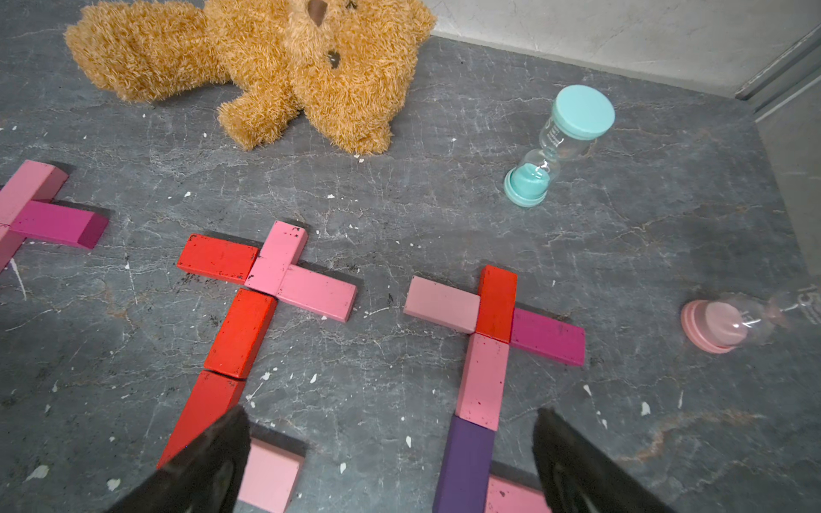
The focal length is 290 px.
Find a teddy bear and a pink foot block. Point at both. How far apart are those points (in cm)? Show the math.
Teddy bear: pixel (320, 57), depth ≈ 24.0 cm
Pink foot block: pixel (437, 303), depth ≈ 24.0 cm
Difference across the image ≈ 21.5 cm
Depth difference = 24.0 - 24.0 = 0.0 cm
Straight-line distance = √(difference across the image² + depth difference²) = √(21.5² + 0.0²) = 21.5 cm
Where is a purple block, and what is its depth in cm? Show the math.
Position in the image: (468, 449)
Edge pixels: (442, 463), (489, 473)
Apparent size = √((489 - 442)² + (473 - 463)²) = 48 px
True size ≈ 3.3 cm
Depth = focal length × true size / apparent size = 290 × 3.3 / 48 = 19.9 cm
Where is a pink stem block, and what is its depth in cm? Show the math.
Position in the image: (64, 230)
Edge pixels: (55, 242), (63, 206)
Apparent size = √((63 - 55)² + (242 - 206)²) = 37 px
True size ≈ 3.1 cm
Depth = focal length × true size / apparent size = 290 × 3.1 / 37 = 24.3 cm
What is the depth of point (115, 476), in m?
0.199
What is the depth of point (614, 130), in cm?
34.0
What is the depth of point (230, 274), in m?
0.239
